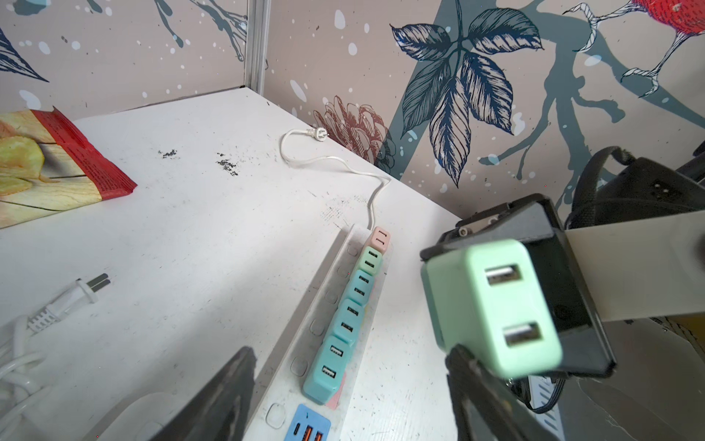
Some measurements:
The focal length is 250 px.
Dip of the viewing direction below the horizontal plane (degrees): 40°
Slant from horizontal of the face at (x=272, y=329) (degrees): 0°
